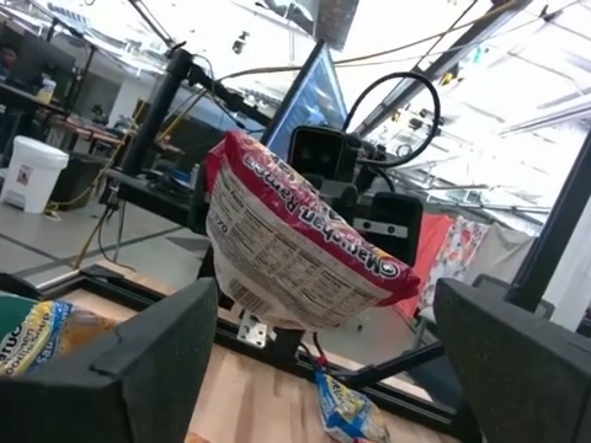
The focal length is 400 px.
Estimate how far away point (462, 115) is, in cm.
476.2
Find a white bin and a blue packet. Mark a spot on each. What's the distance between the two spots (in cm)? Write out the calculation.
White bin: at (40, 160), depth ≈ 353.5 cm
Blue packet: at (352, 419), depth ≈ 55.1 cm
Difference across the image ≈ 248.2 cm
Depth difference = 353.5 - 55.1 = 298.4 cm
Distance = sqrt(difference across the image^2 + depth difference^2) = sqrt(248.2^2 + 298.4^2) = 388.1 cm
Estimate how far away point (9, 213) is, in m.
3.418
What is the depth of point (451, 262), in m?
4.545
